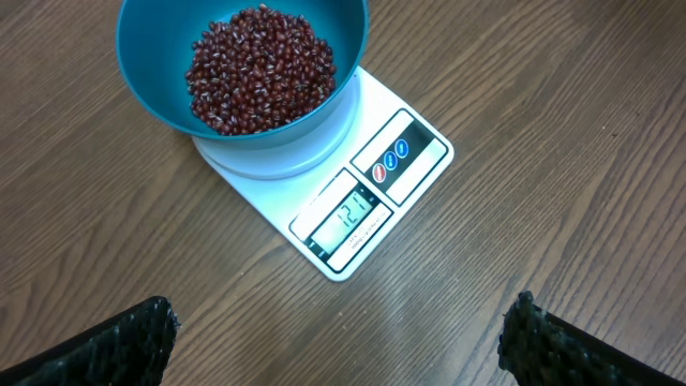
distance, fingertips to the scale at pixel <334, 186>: 19 centimetres
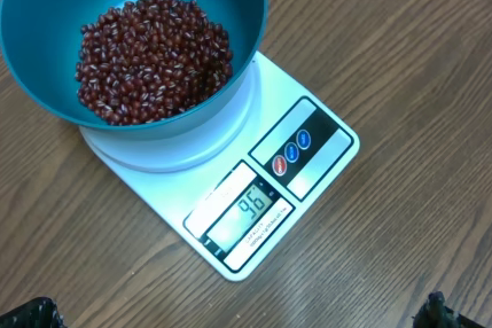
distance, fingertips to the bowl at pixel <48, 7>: 27 centimetres
